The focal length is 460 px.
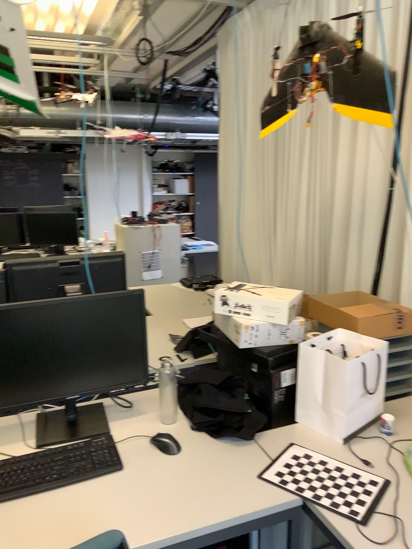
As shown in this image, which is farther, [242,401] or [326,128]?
[326,128]

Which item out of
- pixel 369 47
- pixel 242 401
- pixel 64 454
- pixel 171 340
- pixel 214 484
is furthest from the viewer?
pixel 171 340

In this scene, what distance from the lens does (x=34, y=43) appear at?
4168 mm

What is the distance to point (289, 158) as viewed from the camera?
297cm

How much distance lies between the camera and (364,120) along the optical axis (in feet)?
4.87

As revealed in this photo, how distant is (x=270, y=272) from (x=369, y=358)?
1764 mm

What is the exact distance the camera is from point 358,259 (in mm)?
2451

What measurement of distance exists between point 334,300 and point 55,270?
1.30 metres

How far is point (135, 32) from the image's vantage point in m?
3.99

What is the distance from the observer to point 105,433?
5.17ft

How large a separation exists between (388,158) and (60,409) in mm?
1857

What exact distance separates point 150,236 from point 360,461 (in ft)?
11.6

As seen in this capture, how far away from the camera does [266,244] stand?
11.3 ft

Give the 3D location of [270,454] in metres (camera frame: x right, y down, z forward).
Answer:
(0.21, 0.60, 1.46)

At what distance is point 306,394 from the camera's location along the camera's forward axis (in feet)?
5.30

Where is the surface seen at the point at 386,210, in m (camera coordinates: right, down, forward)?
(0.88, -0.28, 2.22)

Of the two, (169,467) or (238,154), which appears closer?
(169,467)

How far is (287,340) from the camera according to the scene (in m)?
1.74

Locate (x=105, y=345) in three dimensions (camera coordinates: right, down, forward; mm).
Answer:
(-360, 277, 1646)

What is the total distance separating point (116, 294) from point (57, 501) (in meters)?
0.72

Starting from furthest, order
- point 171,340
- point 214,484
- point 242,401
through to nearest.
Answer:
point 171,340
point 242,401
point 214,484

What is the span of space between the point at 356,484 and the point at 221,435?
46 centimetres

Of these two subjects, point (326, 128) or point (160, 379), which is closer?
point (160, 379)
